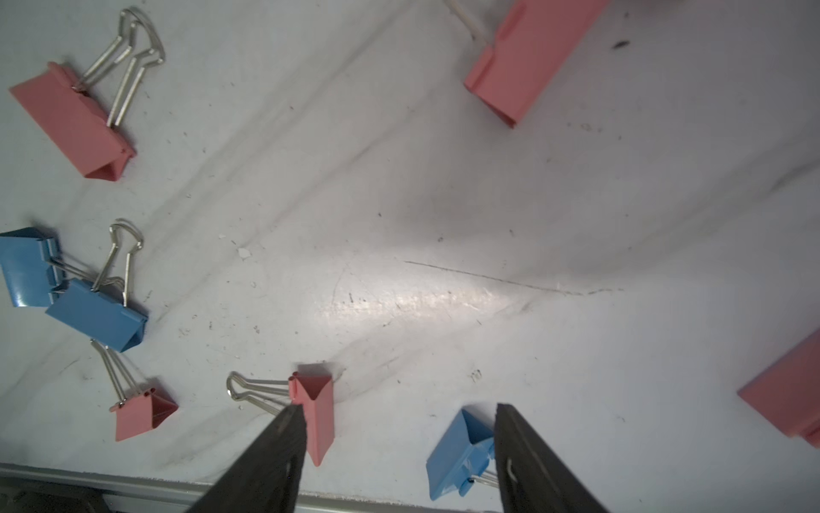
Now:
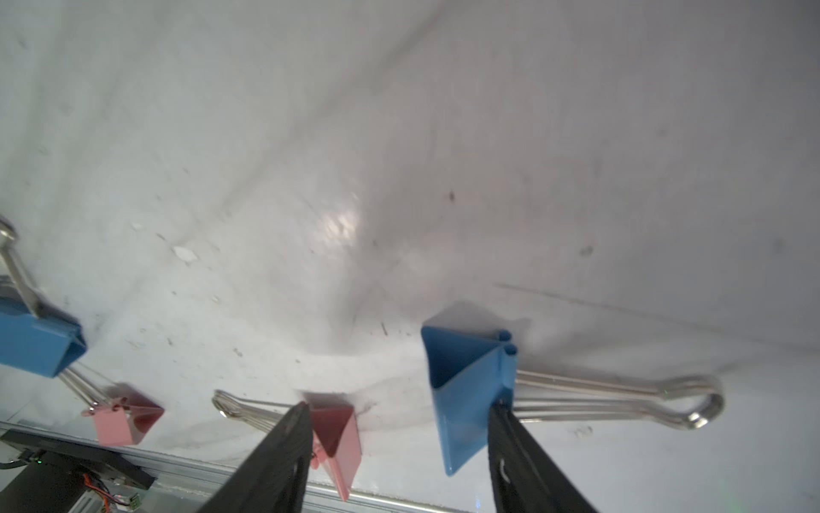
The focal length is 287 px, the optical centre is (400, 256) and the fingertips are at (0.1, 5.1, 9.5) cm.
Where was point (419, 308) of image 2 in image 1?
[370, 280]
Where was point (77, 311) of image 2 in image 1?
[152, 304]
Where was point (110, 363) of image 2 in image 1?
[154, 355]
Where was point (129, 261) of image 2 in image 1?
[207, 260]
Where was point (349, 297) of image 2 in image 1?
[332, 275]
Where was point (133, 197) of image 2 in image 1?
[226, 220]
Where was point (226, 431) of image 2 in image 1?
[225, 426]
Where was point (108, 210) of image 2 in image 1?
[208, 227]
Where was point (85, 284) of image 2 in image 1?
[169, 279]
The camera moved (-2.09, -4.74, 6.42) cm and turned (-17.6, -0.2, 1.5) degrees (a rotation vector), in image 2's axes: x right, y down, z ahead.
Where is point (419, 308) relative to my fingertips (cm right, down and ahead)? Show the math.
Same point in image 1: (370, 280)
Lens distortion: small
With the camera's turn undone = (370, 280) rotated by (17.6, 0.2, -1.5) degrees = (370, 192)
Parallax in y = 192 − 308 = -116 px
Pixels from centre = 192 − 256 = -64 px
Depth = (focal length × move down − pixels from centre × move ahead) / parallax = (287 × (-4.74) − (-64) × 6.42) / (-116) = (-1360.38 − (-410.88)) / (-116) = -949.5 / (-116) = 8.2 cm
Right of the camera = (x − centre x) × depth / focal length = (419 − 400) × 8.2 / 287 = 0.5 cm
Down from the camera = (y − centre y) × depth / focal length = (308 − 256) × 8.2 / 287 = 1.5 cm
From the fingertips = (right, down, depth) − fingertips = (0.5, 1.5, 8.2) − (0.1, 5.1, 9.5) = (0.4, -3.6, -1.3) cm
Between the fingers? no
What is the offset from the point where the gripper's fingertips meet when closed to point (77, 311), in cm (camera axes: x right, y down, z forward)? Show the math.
Same point in image 1: (152, 304)
Lens distortion: small
With the camera's turn undone = (152, 304) rotated by (17.6, 0.2, -1.5) degrees = (156, 222)
Parallax in y = 222 − 311 = -89 px
Pixels from centre = 222 − 256 = -34 px
Depth = (focal length × move down − pixels from centre × move ahead) / parallax = (287 × (-4.74) − (-34) × 6.42) / (-89) = (-1360.38 − (-218.28)) / (-89) = -1142.1 / (-89) = 12.8 cm
Right of the camera ≈ -14.4 cm
Down from the camera ≈ 2.3 cm
From the fingertips = (right, down, depth) − fingertips = (-14.4, 2.3, 12.8) − (0.1, 5.1, 9.5) = (-14.5, -2.8, 3.3) cm
Between the fingers? no
